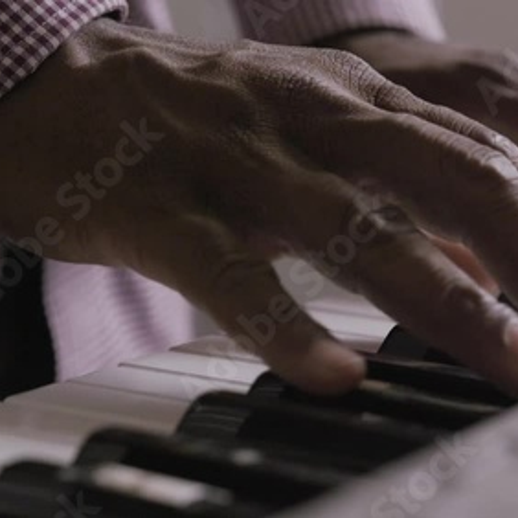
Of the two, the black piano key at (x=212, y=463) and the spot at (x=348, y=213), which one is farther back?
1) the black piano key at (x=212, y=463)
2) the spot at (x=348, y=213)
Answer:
2
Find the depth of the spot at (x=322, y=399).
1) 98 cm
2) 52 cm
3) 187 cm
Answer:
2
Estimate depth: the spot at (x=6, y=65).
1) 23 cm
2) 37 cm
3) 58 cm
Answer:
3
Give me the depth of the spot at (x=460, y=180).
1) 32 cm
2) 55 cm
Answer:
2
